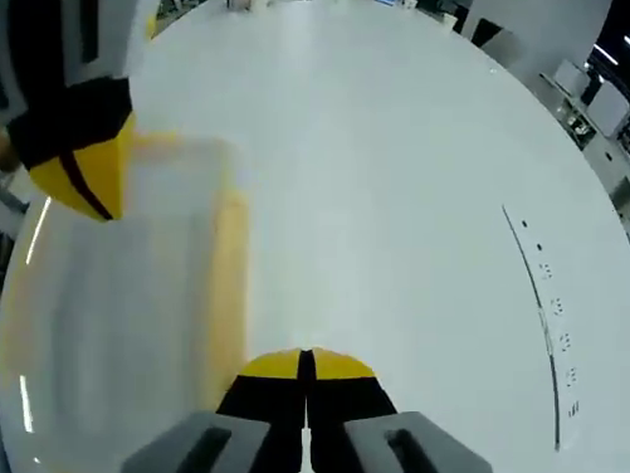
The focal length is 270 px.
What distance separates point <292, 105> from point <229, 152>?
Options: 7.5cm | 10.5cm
10.5cm

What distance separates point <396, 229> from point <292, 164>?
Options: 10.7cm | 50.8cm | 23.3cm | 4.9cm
10.7cm

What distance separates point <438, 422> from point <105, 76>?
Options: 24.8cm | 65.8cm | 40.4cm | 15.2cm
24.8cm

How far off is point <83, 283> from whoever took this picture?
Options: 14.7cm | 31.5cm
14.7cm

